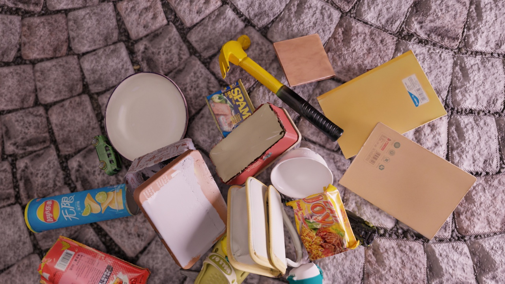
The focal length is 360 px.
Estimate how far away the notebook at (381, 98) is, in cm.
72.4
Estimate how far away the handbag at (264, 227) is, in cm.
67.6
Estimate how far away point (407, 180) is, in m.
0.703
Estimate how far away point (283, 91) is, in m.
0.718
